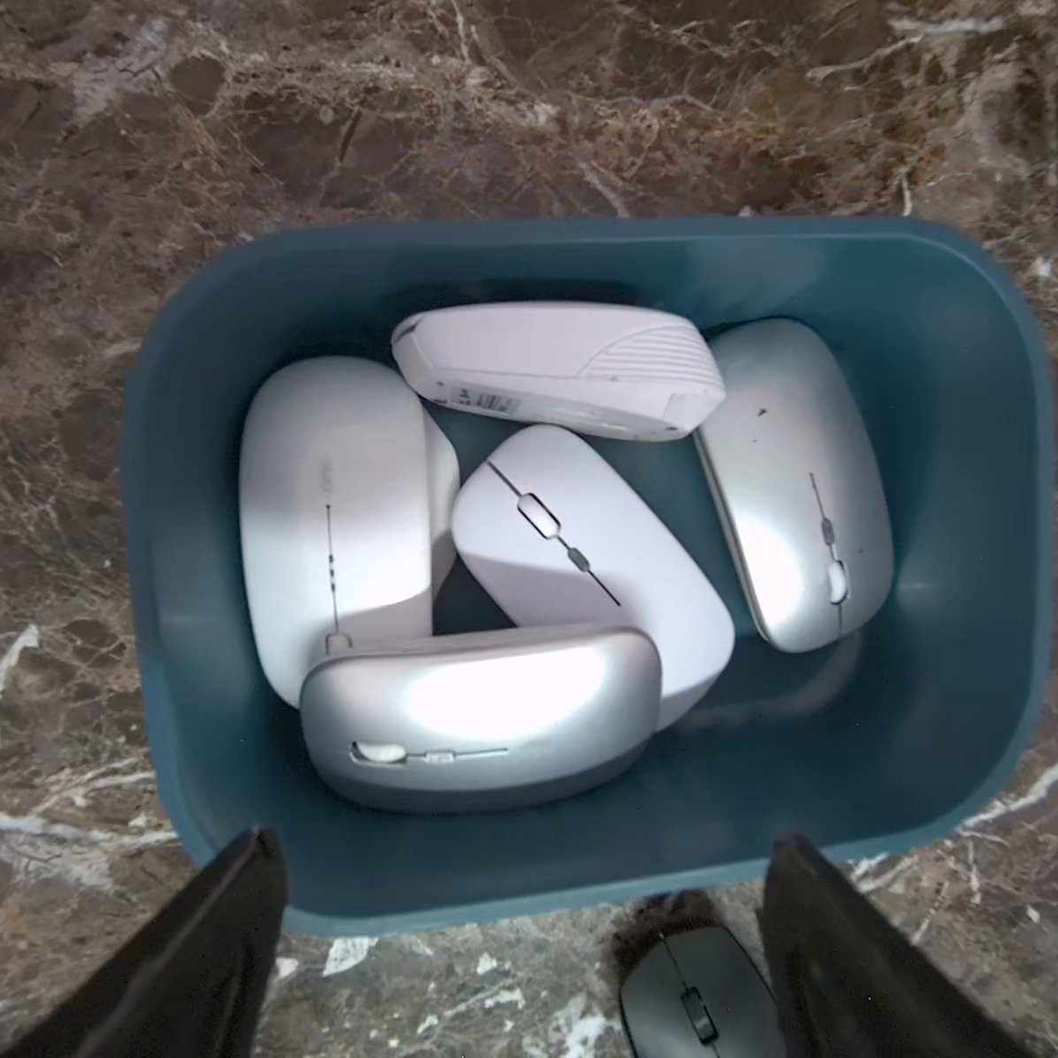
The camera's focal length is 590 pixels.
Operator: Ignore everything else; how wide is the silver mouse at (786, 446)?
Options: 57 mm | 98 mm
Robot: 57 mm
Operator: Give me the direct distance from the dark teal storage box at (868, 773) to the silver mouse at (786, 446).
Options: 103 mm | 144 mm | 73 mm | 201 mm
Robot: 103 mm
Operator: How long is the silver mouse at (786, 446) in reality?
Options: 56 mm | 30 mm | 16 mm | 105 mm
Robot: 105 mm
